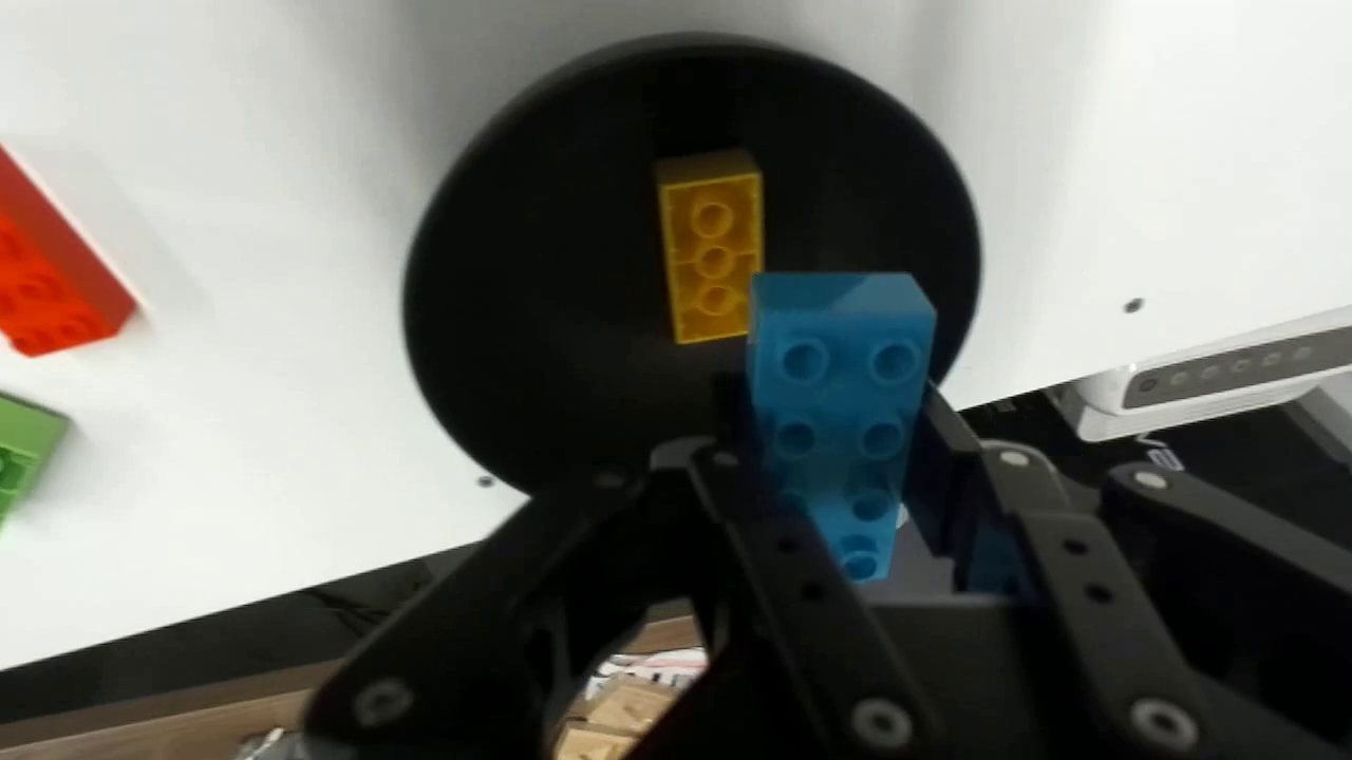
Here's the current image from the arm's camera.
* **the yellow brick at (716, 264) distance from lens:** 247 mm.
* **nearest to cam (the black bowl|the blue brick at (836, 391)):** The blue brick.
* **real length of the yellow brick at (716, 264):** 62 mm.
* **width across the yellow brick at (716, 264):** 31 mm.
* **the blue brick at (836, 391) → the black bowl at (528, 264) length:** 148 mm.
